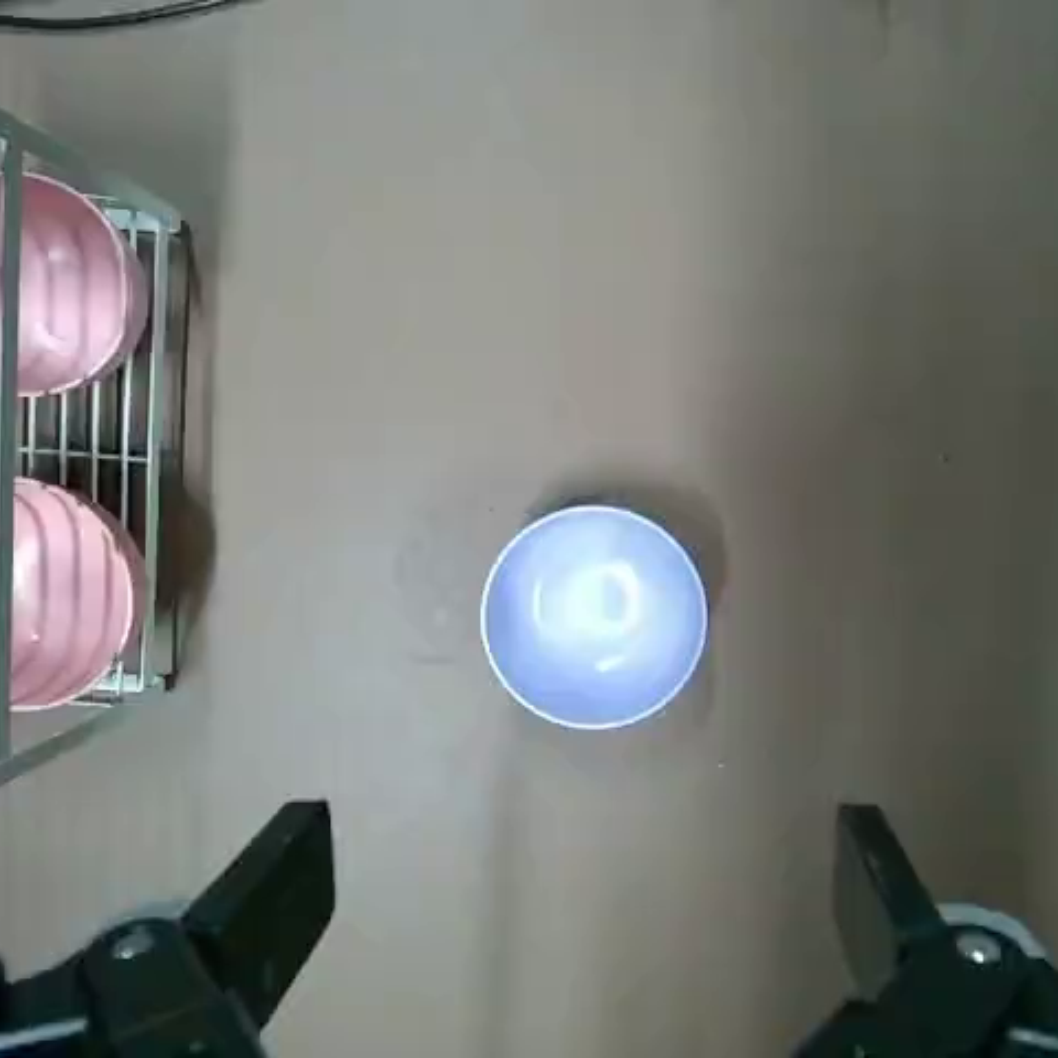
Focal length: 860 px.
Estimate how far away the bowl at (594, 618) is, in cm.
53.1
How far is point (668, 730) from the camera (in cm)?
58.4
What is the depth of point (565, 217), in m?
0.555
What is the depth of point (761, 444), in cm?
57.0
